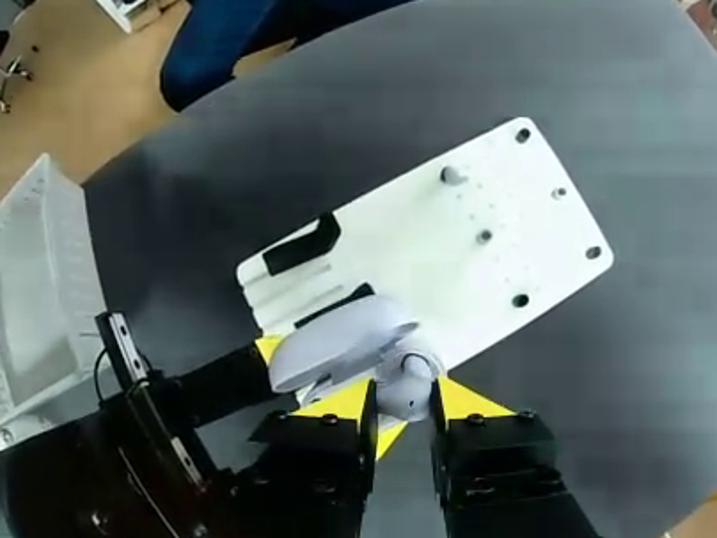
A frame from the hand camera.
Q: What's the straight distance from point (370,98) over to the small grey earbud at (403,382)?
A: ~290 mm
Q: What's the straight distance from point (565,148) over to point (146,98)?
A: ~1576 mm
Q: What's the straight distance from point (384,190) over to point (357,276)?
A: ~74 mm
Q: What's the straight distance from point (432,98) over to point (320,256)?
A: ~177 mm
Q: How far off is the small grey earbud at (403,382) from whoever took this picture?
A: ~114 mm
Q: Please tell me the depth of point (432,98) as seen from the camera.
A: ~319 mm
